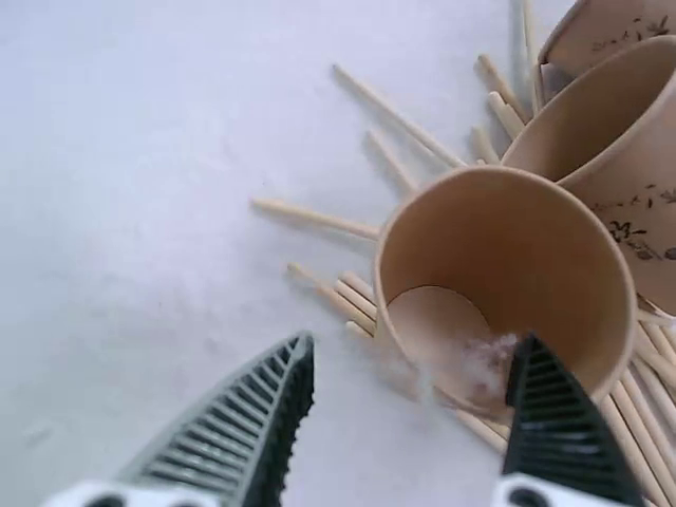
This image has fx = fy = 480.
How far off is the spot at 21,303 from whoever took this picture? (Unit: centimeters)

~24.2 cm.

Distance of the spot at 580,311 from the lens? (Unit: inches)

~5.7 in.

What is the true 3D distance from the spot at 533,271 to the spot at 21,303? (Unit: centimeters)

~24.1 cm.

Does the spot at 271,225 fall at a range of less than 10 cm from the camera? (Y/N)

N.

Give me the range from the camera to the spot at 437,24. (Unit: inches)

~9.7 in.

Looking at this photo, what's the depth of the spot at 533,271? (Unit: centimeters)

~16.3 cm.

